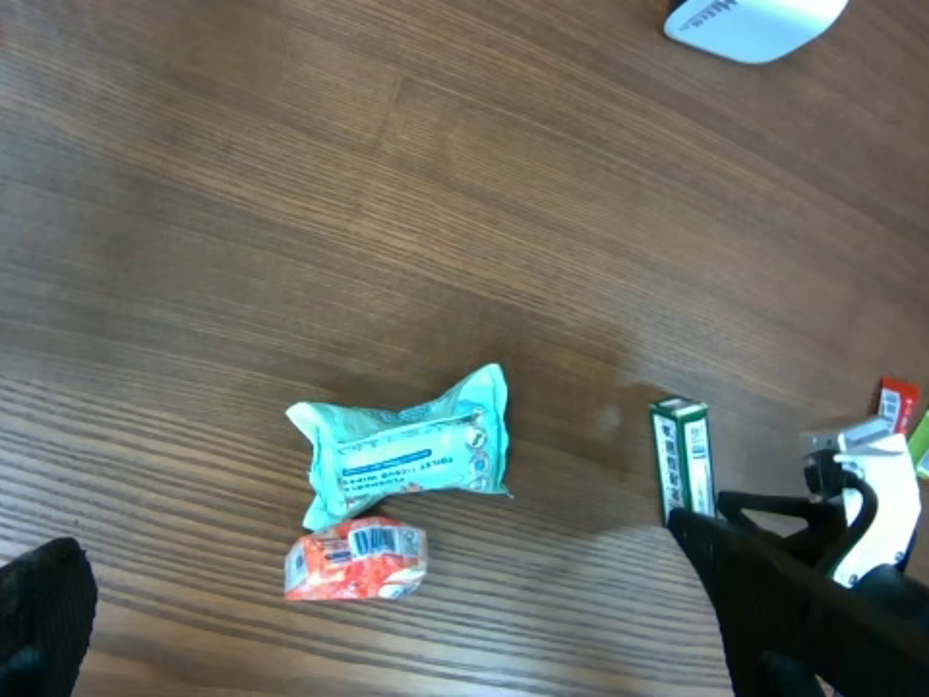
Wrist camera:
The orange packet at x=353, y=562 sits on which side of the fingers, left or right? left
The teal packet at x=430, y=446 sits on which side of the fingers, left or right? right
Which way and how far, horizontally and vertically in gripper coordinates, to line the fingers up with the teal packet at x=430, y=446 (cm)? right 1.2 cm, then down 12.1 cm
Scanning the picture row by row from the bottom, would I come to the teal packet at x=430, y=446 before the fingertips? no
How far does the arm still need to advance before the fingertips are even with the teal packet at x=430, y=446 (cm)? 20.8 cm
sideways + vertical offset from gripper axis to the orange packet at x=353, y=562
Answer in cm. left 2.9 cm, then down 17.2 cm
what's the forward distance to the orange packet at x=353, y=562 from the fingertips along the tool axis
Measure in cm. 17.5 cm
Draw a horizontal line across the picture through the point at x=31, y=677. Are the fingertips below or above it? above
